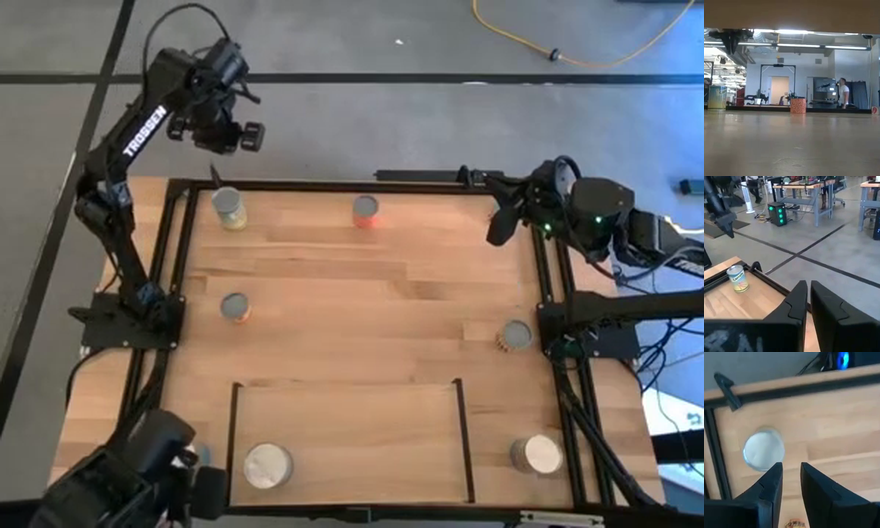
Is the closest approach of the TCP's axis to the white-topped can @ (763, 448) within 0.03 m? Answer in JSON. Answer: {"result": false}
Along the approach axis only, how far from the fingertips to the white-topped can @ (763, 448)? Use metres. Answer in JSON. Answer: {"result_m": 0.142}
